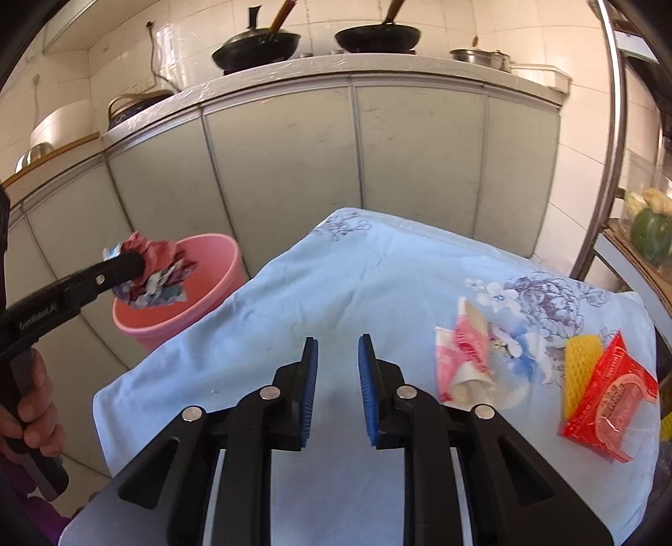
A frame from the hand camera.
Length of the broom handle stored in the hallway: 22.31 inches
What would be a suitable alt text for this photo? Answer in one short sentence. Black gripper jaws face a cloth-covered surface while another hand-held gripper holds a crumpled wad near a pink container.
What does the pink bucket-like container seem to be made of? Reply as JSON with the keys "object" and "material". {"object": "pink container", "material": "plastic"}
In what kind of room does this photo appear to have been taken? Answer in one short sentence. It appears to have been taken in a kitchen.
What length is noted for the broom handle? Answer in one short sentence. The broom handle's noted length is 22.31 inches.
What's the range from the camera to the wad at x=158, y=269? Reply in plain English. In this image, the depth of the wad at x=158, y=269 is roughly 14.7 cm.
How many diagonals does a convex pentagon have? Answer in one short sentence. A convex pentagon has five diagonals.
